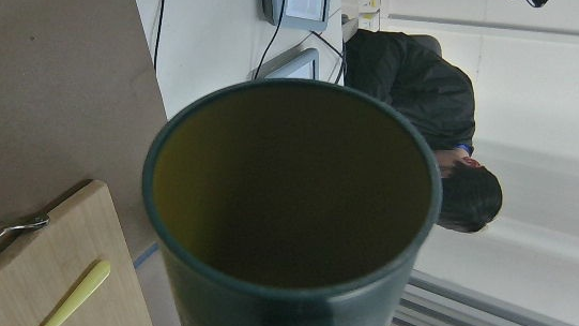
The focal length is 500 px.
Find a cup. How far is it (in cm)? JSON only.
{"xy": [290, 278], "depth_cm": 20.2}
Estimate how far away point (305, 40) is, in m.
1.022
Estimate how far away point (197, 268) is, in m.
0.112
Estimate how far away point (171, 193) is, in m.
0.158
